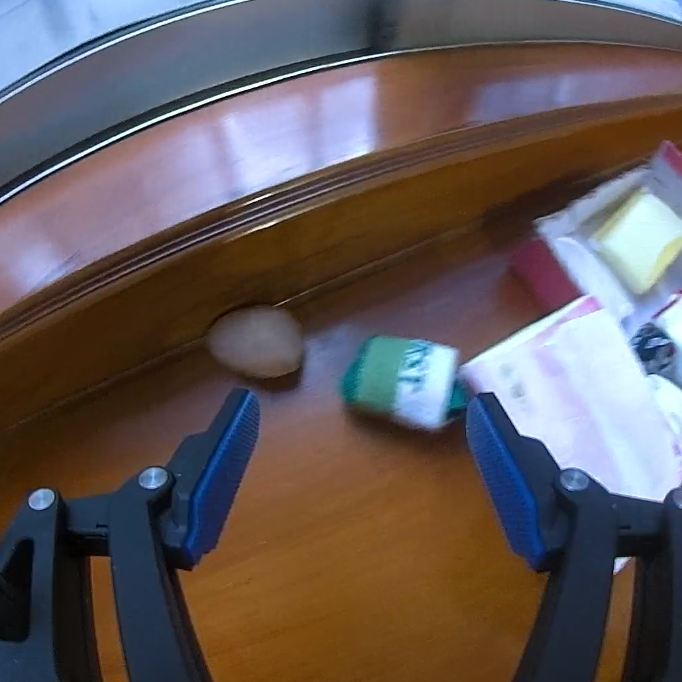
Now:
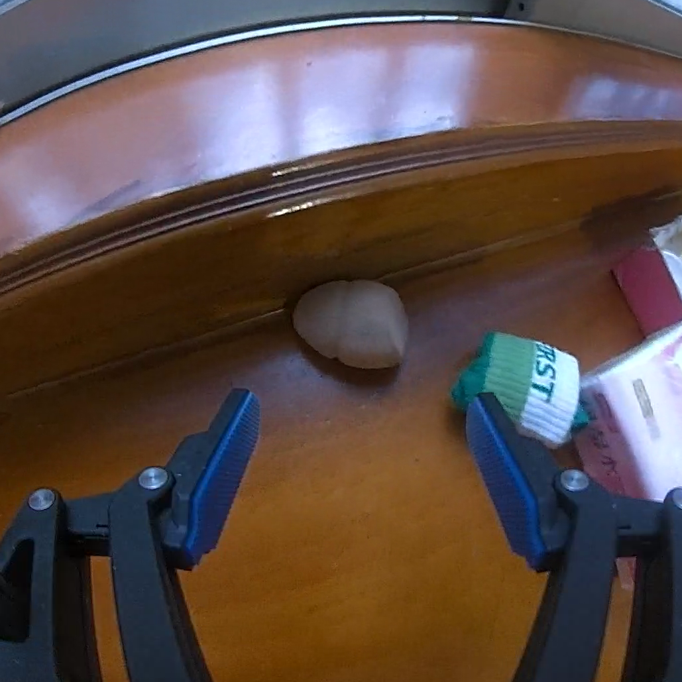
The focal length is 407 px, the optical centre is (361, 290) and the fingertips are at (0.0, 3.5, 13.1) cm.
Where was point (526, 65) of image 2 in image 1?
[406, 89]
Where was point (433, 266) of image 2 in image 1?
[330, 285]
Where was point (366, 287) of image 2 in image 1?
[262, 311]
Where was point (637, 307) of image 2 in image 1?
[537, 295]
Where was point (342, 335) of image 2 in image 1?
[245, 353]
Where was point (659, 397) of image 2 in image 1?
[535, 379]
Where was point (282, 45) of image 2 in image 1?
[214, 111]
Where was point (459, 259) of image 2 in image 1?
[353, 275]
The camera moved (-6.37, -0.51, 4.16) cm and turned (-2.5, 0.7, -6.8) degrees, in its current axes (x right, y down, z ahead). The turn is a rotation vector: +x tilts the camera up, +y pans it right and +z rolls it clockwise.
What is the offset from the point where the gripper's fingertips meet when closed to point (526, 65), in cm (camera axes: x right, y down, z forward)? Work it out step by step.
Same point in image 1: (406, 89)
Lens distortion: too large to triangulate
Depth: about 18.3 cm
Right of the camera: about 9.0 cm
Down from the camera: about -12.3 cm
Offset = (right, down, depth) - fingertips = (9.0, -12.3, 18.3) - (0.0, 3.5, 13.1) = (9.0, -15.8, 5.2) cm
Is that point where the fingertips would close? no
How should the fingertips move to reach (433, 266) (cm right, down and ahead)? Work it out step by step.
Same point in image 1: (330, 285)
Lens distortion: small
With the camera's turn undone = (330, 285) rotated by (2.5, -0.7, 6.8) degrees = (327, 263)
Disparity in x = 327 - 433 = -106 px
Pixels from centre = 327 - 361 = -34 px
Depth = (focal length * move right - pixels from centre * move ahead) / disparity = (407 * (-6.37) - (-34) * 4.16) / (-106) = (-2592.59 - (-141.44)) / (-106) = -2451.15 / (-106) = 23.1 cm
Right of the camera = (x - centre x) * depth / focal length = (433 - 361) * 23.1 / 407 = 4.1 cm
Down from the camera = (y - centre y) * depth / focal length = (266 - 290) * 23.1 / 407 = -1.4 cm
Offset = (right, down, depth) - fingertips = (4.1, -1.4, 23.1) - (0.0, 3.5, 13.1) = (4.1, -4.9, 10.0) cm
Is that point where the fingertips would close? no
